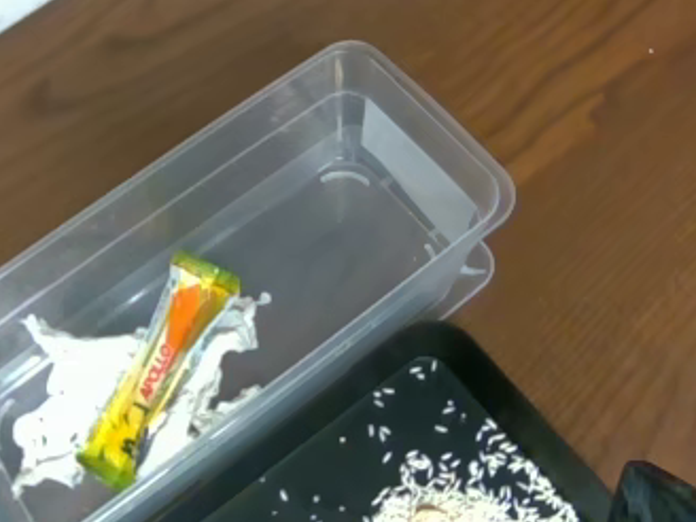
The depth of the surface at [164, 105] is 48.7 centimetres.
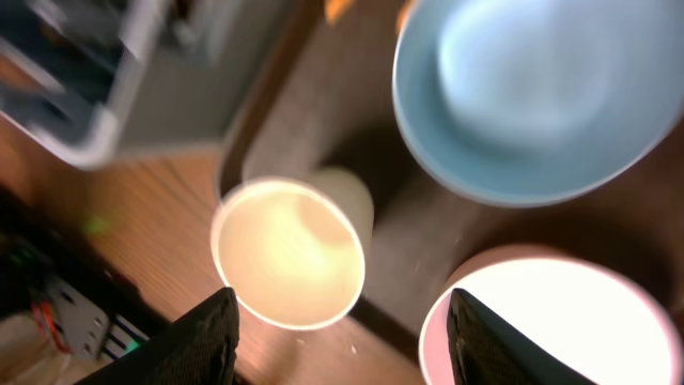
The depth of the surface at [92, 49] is 24.8 centimetres.
